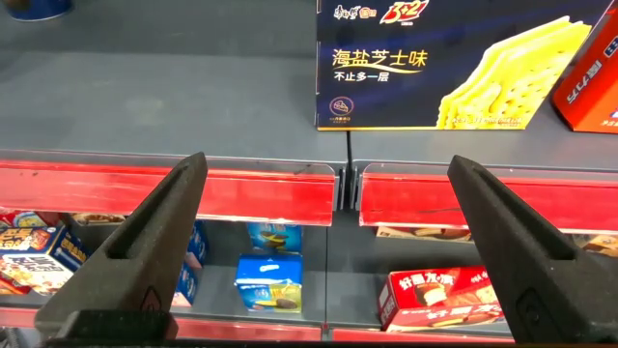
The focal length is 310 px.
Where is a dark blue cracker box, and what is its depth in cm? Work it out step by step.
Location: (268, 275)
Edges: (235, 283), (301, 283)
Apparent size = 301 − 235 = 66 px
Real size ≈ 9.6 cm
Distance from the camera = focal length × real size ÷ apparent size = 310 × 9.6 ÷ 66 = 45.1 cm
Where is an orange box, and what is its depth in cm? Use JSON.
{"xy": [584, 98], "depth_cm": 21.8}
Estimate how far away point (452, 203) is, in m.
0.214
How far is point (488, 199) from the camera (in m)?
0.098
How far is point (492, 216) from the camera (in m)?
0.095
